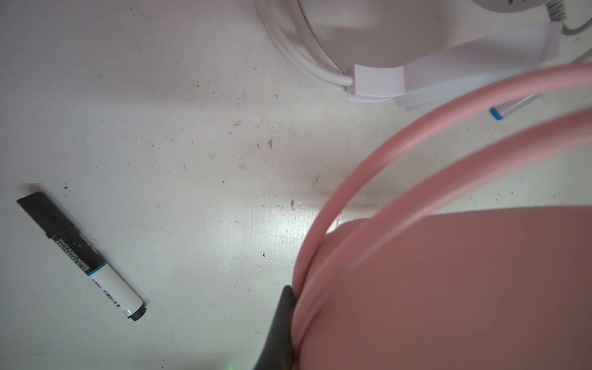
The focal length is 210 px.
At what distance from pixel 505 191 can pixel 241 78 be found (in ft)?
1.079

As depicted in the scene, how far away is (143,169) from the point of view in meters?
0.193

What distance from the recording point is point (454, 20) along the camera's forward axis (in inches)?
7.70

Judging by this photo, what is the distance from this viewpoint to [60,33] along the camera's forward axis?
0.160m

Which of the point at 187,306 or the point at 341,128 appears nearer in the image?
the point at 341,128

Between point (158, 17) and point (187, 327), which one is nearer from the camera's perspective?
point (158, 17)

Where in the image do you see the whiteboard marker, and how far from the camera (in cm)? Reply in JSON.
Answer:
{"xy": [80, 253], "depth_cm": 19.2}

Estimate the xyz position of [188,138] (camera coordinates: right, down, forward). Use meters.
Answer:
(-0.101, -0.037, 0.191)

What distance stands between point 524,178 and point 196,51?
0.385 meters

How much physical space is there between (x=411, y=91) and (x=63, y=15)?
0.868ft

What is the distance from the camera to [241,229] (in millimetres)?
221

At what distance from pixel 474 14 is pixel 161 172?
0.329m

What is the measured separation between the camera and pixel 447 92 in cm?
13.5

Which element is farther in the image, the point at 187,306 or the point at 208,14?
the point at 187,306

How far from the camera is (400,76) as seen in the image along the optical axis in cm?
14.4

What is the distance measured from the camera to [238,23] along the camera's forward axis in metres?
0.173

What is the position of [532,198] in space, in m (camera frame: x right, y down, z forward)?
(0.298, 0.020, 0.262)

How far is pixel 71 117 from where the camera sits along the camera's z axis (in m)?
0.175
